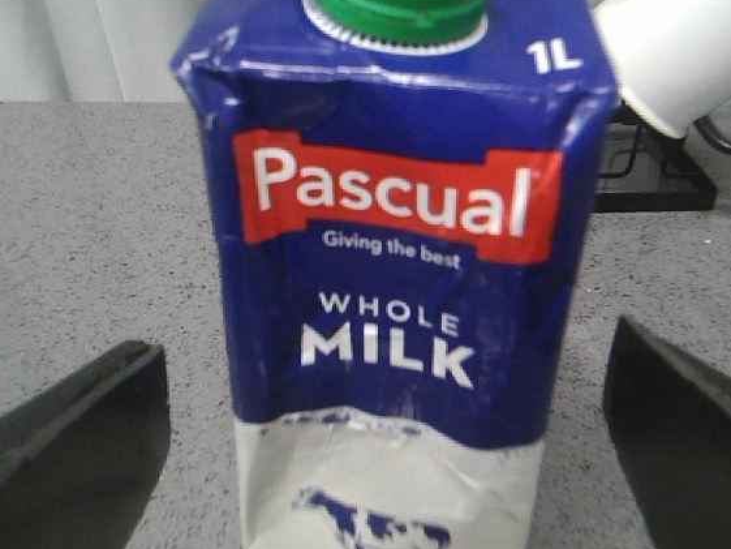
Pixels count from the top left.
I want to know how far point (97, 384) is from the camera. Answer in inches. approximately 3.3 in
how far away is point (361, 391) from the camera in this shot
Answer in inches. approximately 5.5 in
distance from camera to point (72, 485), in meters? approximately 0.077 m
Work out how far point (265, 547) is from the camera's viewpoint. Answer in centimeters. approximately 17.2 cm
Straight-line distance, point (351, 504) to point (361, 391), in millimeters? approximately 36 mm
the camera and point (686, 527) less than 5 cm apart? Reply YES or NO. NO
